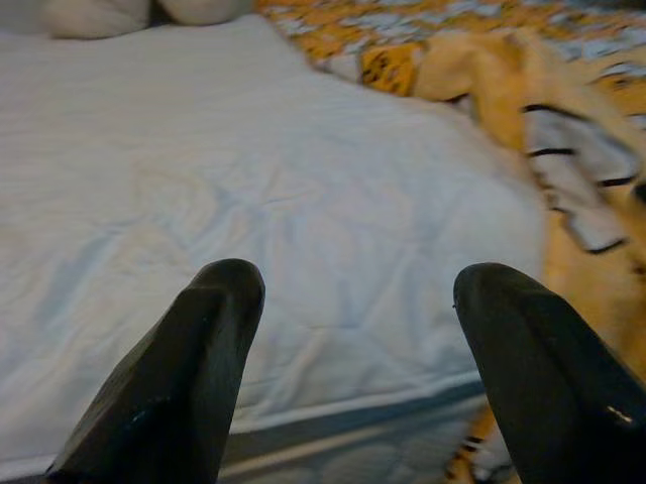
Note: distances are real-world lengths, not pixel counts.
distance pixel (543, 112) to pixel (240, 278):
38 centimetres
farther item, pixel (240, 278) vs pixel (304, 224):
pixel (304, 224)
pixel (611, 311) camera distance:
31 centimetres
